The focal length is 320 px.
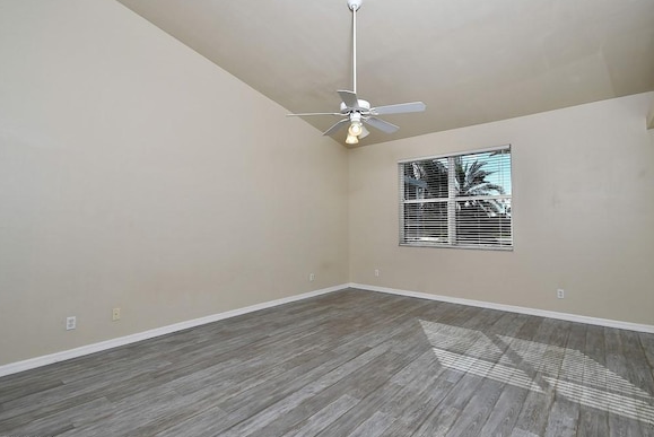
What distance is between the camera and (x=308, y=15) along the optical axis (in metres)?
3.16

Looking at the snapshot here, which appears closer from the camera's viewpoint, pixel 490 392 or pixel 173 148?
pixel 490 392

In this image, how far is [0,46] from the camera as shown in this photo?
2714 mm

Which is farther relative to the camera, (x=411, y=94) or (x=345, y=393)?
(x=411, y=94)

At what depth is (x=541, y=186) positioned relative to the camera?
13.4ft

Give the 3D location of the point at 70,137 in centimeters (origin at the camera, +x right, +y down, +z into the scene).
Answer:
(-239, -76, 306)

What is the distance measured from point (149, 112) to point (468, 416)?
4045 millimetres

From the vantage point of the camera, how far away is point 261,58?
391 cm

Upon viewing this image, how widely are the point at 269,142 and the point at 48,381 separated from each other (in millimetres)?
3516

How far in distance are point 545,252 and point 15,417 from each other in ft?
17.2

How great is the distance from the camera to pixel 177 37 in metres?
3.74

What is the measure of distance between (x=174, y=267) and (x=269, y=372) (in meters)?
1.83

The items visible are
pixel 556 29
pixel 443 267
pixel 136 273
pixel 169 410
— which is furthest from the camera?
pixel 443 267

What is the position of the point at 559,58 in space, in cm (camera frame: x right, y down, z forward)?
(236, -163, 314)

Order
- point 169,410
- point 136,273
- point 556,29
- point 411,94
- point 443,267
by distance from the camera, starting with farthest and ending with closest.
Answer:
point 443,267 → point 411,94 → point 136,273 → point 556,29 → point 169,410

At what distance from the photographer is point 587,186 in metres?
3.76

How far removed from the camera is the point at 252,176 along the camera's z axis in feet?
15.0

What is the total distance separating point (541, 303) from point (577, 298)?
395mm

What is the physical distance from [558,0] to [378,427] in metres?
3.50

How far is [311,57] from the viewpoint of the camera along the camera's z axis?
373 cm

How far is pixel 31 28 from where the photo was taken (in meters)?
2.85

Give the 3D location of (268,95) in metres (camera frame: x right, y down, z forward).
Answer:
(-0.85, -1.80, 4.68)

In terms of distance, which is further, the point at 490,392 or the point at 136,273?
the point at 136,273
